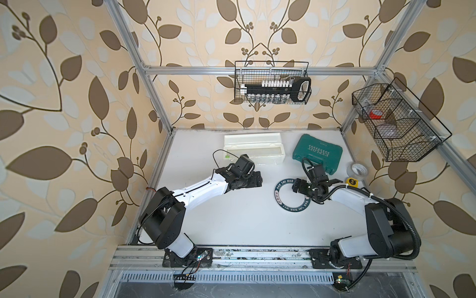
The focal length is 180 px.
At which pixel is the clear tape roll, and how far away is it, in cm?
(355, 170), 103.0 cm
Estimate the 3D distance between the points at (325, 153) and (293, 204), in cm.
35.6
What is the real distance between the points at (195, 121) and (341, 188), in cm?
94.3
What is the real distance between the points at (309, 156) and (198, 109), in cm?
72.5
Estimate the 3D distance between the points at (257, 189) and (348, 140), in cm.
74.6
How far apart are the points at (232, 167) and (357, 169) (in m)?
0.755
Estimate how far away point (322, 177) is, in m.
0.735
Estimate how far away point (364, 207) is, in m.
0.475
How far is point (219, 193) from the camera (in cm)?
59.6
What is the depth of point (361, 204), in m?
0.509
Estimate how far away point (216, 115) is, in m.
1.188
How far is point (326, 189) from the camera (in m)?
0.659
